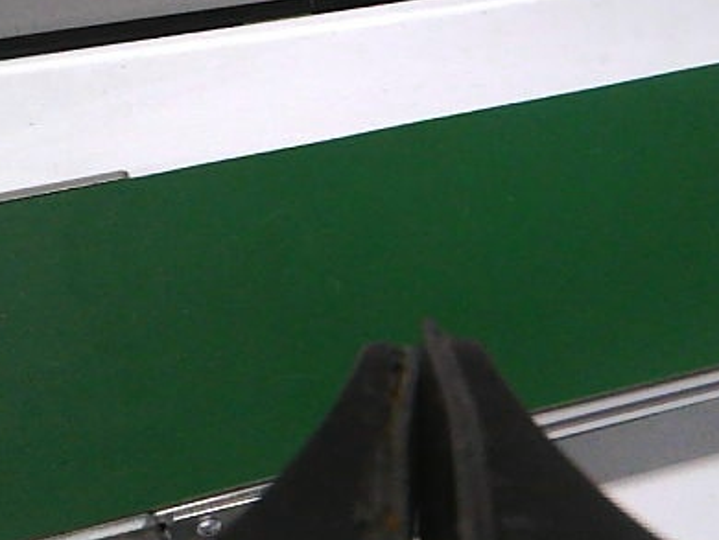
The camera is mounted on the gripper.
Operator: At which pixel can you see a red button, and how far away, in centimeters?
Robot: not visible
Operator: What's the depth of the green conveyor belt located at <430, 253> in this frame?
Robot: 35.1 cm
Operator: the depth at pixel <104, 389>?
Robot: 32.4 cm
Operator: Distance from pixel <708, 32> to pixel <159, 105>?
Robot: 32.6 cm
